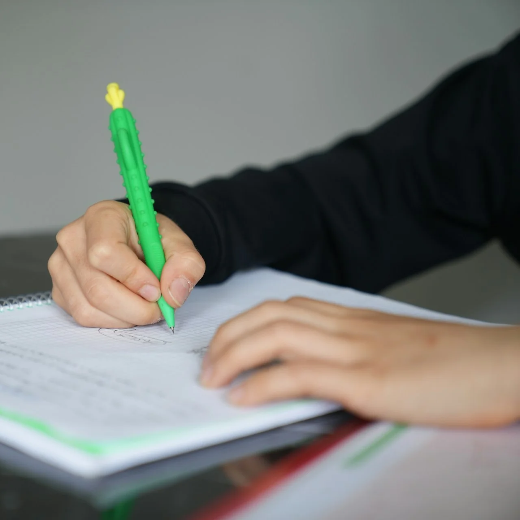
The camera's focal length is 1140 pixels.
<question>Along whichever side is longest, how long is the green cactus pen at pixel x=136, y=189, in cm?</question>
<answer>approx. 13.9cm</answer>
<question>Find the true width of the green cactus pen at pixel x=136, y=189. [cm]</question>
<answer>approx. 1.2cm</answer>
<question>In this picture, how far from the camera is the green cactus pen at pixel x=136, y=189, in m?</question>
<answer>approx. 0.619m</answer>
